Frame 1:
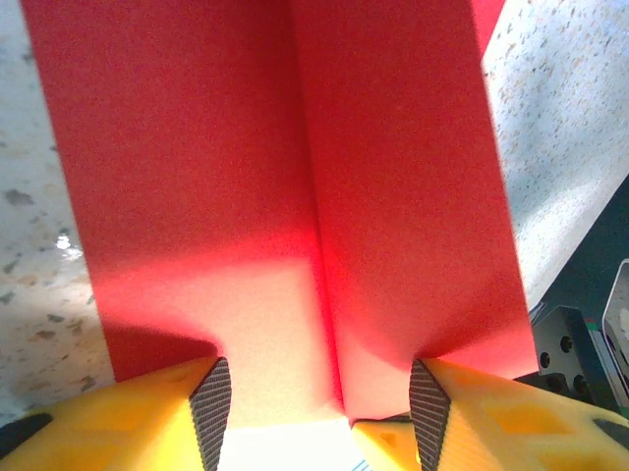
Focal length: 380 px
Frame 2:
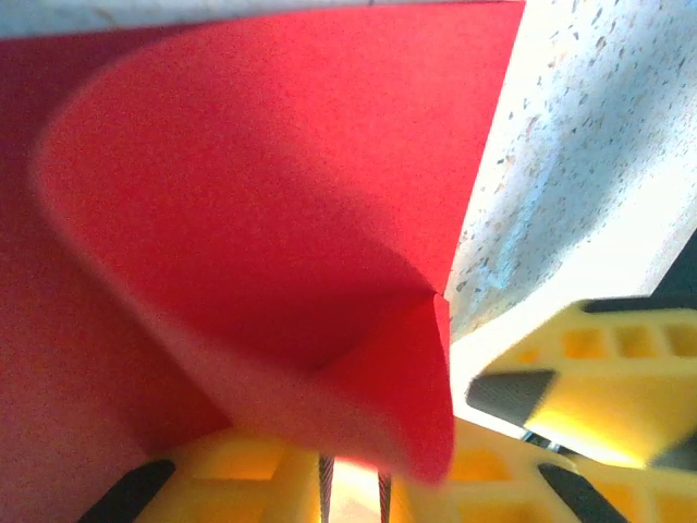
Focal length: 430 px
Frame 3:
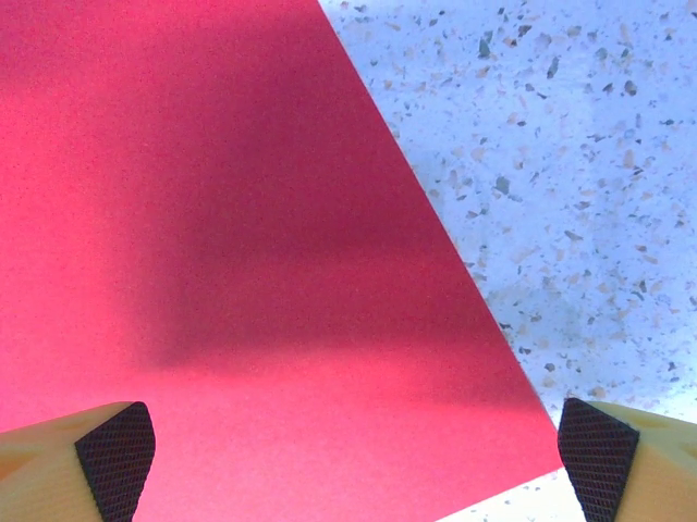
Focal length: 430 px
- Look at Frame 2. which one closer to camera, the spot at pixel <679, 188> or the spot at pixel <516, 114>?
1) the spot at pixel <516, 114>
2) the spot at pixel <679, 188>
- 1
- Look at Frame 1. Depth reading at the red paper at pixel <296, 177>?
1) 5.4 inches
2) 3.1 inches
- 2
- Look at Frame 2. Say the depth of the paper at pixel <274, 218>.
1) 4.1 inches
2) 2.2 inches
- 2
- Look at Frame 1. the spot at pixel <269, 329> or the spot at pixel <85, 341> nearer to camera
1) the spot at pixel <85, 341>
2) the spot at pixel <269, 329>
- 1
